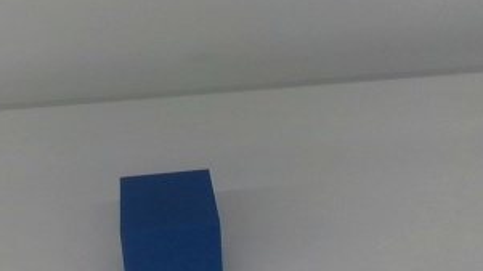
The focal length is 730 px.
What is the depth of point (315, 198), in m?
0.46
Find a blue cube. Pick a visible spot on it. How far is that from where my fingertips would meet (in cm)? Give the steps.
Where the fingertips would meet: at (203, 264), depth ≈ 11.9 cm
Blue cube: at (170, 236), depth ≈ 35.4 cm
Ahead = object depth − fingertip depth = 35.4 − 11.9 = 23.5 cm
Right of the fingertips ≈ -0.8 cm
Down from the fingertips ≈ 4.7 cm
Total distance = √(ahead² + right² + down²) = √(23.5² + (-0.8)² + 4.7²) = 24.0 cm
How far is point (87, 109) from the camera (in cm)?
57.9
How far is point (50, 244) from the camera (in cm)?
42.7
